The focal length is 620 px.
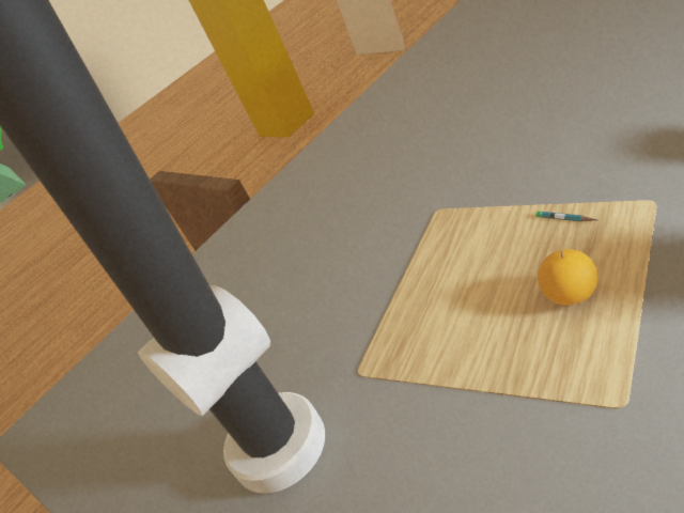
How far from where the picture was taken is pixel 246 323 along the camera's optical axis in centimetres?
62.0

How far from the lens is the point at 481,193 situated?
0.98m

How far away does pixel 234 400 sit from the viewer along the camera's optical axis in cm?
64.3

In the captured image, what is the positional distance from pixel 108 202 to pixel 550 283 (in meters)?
0.49

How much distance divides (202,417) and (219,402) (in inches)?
8.56

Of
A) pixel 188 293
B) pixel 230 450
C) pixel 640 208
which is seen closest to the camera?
pixel 188 293

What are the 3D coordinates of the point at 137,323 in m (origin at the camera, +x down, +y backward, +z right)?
(0.115, -1.077, -0.354)

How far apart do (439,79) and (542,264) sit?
741 millimetres

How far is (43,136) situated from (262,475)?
1.422ft

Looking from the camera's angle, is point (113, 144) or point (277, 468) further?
point (277, 468)

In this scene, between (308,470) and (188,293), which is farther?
(308,470)

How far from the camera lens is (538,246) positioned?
2.761 ft

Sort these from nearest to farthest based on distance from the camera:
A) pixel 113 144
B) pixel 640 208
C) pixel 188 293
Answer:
pixel 113 144 → pixel 188 293 → pixel 640 208

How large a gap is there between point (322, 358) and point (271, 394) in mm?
163

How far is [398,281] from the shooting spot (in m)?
0.90

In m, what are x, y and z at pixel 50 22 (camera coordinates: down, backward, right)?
(-0.146, -0.389, -0.182)

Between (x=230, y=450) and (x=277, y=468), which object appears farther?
(x=230, y=450)

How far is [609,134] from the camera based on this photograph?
38.47 inches

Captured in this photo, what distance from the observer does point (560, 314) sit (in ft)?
2.42

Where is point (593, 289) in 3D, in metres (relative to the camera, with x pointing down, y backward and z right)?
(0.038, -0.717, 0.290)

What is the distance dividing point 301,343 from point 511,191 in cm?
39.6

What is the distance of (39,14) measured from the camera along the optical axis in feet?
1.25

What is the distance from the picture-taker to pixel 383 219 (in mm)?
1034
